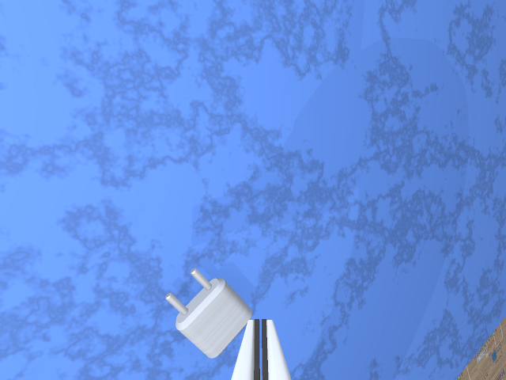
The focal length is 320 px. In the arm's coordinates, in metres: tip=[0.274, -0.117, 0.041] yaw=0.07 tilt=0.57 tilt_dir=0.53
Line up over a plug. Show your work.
Plug: at (211, 315)
Spot straight below the gripper: (225, 291)
Gap right in the picture ≈ -0.009 m
Gap up in the picture ≈ -0.012 m
Picture right, in the arm's axes = (cos(yaw), sin(yaw)) = (cos(0.07), sin(0.07)) = (0.998, 0.070)
Picture up, in the arm's axes = (-sin(yaw), cos(yaw)) = (-0.070, 0.998)
Move = gap right × picture right + gap up × picture up = -0.009 × (0.998, 0.070) + (-0.012) × (-0.070, 0.998) = (-0.008, -0.013) m
Target = tip + move = (0.274, -0.117) + (-0.008, -0.013) = (0.266, -0.130) m
Length of the move = √((-0.008)² + (-0.013)²) = 0.015 m
Lined up to begin with (within 0.02 m)? 0.015 < 0.02, so yes
